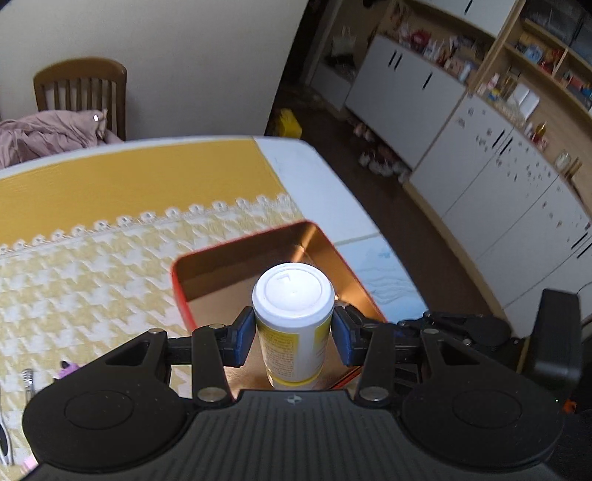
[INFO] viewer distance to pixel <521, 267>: 133.6 centimetres
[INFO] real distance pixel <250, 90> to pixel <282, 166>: 84.9 centimetres
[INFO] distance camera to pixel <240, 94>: 110.9 centimetres
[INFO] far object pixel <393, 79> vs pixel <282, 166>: Pixel <393, 79>
